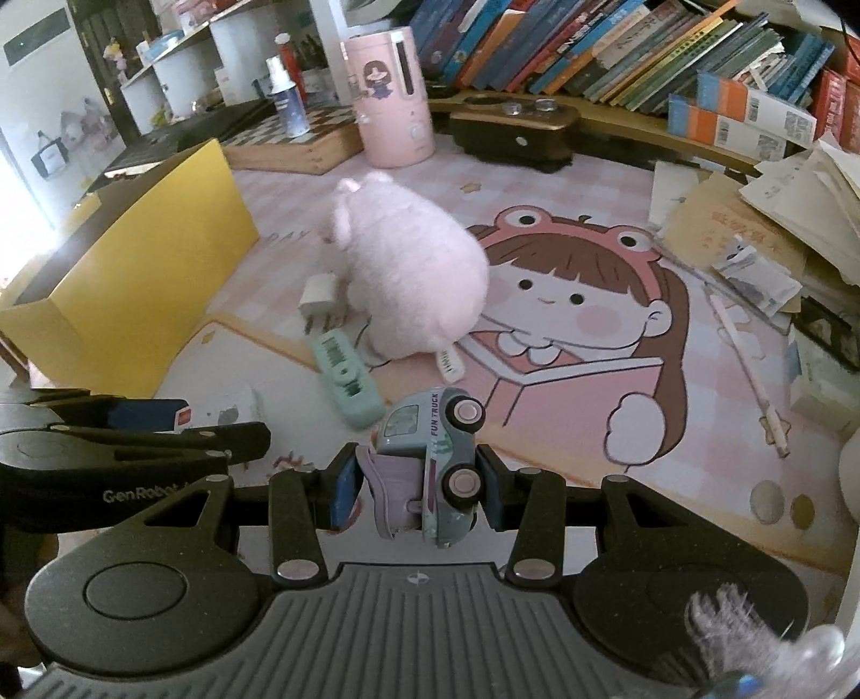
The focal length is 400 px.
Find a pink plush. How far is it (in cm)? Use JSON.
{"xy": [419, 270], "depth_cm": 19.4}
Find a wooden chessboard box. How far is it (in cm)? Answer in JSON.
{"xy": [332, 139], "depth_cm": 44.1}
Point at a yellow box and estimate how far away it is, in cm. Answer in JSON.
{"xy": [102, 312], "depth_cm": 21.2}
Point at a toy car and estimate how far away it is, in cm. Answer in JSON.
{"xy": [425, 482], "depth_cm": 12.0}
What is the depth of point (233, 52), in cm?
63.6
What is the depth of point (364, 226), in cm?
19.1
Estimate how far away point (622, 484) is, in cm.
8.0
